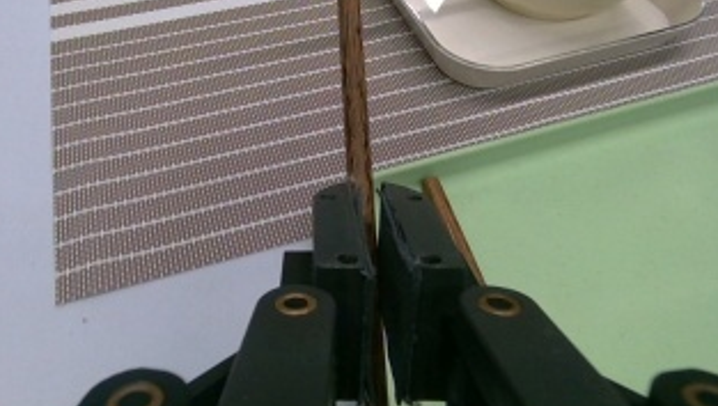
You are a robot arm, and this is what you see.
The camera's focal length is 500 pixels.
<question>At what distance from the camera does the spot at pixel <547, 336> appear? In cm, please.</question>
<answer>6</answer>
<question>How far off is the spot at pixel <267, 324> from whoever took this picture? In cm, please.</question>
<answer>6</answer>
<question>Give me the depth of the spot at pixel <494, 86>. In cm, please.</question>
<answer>24</answer>
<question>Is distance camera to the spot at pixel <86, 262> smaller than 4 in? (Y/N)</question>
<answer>N.</answer>
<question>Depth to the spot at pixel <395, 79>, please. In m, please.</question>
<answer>0.24</answer>
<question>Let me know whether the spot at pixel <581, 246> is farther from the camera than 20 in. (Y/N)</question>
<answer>N.</answer>
